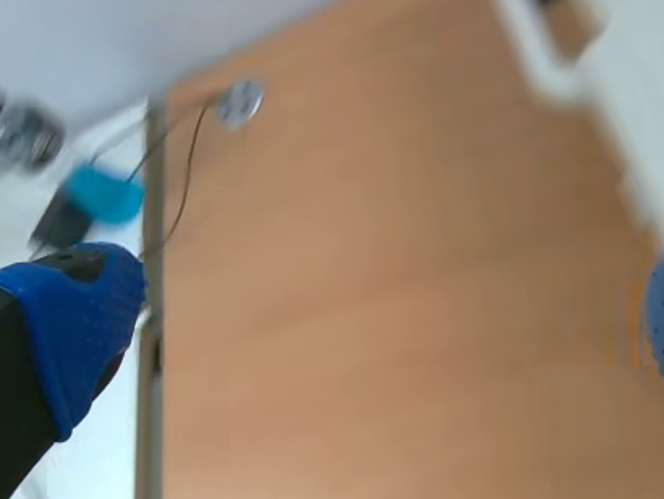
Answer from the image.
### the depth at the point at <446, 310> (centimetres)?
Approximately 58.2cm.

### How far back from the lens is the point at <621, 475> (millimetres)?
Approximately 463mm.

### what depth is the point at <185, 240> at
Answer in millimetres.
Approximately 773mm.

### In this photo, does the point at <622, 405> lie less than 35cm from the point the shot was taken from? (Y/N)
N.

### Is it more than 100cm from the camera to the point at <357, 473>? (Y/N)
N.

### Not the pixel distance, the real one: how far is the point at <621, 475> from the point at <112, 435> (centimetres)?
Approximately 49.4cm.

